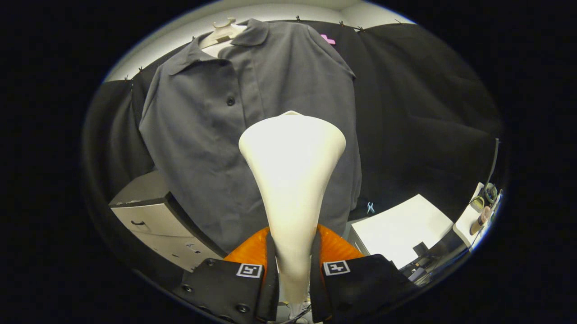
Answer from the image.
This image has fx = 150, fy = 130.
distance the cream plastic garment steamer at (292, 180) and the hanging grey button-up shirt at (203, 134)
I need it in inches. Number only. 8.7
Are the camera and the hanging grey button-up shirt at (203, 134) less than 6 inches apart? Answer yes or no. no
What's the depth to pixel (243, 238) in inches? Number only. 12.0
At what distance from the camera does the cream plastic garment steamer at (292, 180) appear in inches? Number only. 4.6
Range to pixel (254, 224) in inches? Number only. 11.9
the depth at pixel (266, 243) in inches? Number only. 4.0
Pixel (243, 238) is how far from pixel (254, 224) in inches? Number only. 2.4
